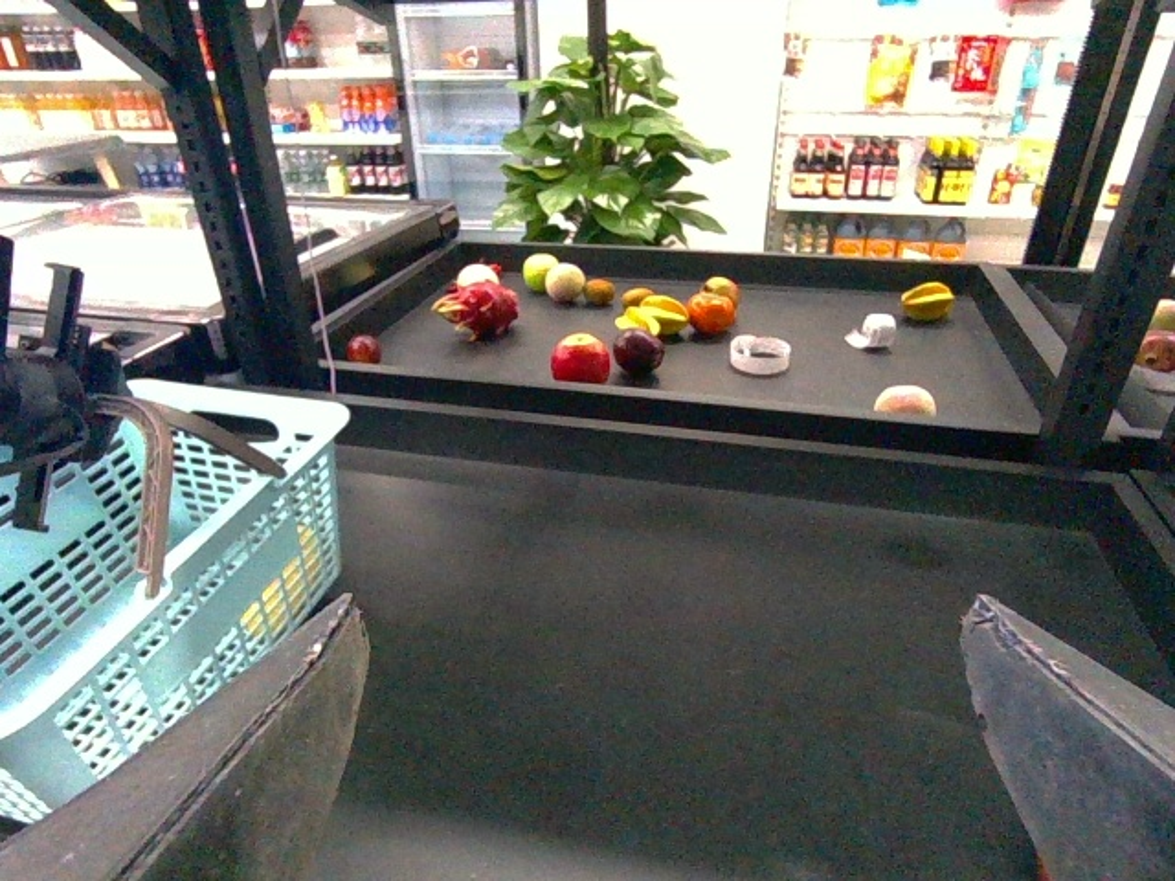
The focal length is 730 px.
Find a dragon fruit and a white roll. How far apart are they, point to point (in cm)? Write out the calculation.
Dragon fruit: pixel (483, 311), depth ≈ 131.2 cm
White roll: pixel (760, 356), depth ≈ 122.8 cm
Gap across the image ≈ 48.6 cm
Depth gap = 131.2 − 122.8 = 8.4 cm
Distance = √(gap across the image² + depth gap²) = √(48.6² + 8.4²) = 49.3 cm
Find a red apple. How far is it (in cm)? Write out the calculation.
Location: (581, 358)
Edges: (551, 357), (608, 357)
Span in the image = 608 − 551 = 57 px
Actual span ≈ 9.0 cm
Depth = focal length × actual span ÷ span in the image = 730 × 9.0 ÷ 57 = 115.3 cm
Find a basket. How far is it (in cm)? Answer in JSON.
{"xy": [103, 665], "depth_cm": 41.5}
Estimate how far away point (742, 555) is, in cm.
80.5
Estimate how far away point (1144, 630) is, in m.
0.697
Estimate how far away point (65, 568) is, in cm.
65.0
